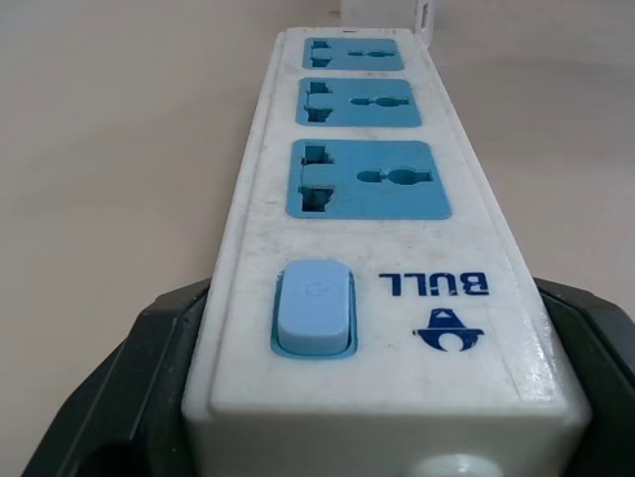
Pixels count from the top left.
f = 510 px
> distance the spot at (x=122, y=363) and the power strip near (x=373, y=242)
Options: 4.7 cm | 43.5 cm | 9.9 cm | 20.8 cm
4.7 cm
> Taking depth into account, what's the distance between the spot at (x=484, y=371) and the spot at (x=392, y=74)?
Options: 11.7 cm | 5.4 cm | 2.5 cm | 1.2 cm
11.7 cm
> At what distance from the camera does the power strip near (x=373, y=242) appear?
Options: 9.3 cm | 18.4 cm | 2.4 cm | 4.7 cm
9.3 cm
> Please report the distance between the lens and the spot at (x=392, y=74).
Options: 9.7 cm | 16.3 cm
16.3 cm
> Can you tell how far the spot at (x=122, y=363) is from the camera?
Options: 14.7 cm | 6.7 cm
6.7 cm
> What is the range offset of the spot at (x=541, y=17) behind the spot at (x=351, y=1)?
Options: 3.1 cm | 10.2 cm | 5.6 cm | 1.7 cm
5.6 cm
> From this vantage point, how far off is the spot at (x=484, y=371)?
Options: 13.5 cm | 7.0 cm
7.0 cm
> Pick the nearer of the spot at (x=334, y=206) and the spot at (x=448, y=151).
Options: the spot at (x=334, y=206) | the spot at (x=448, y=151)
the spot at (x=334, y=206)
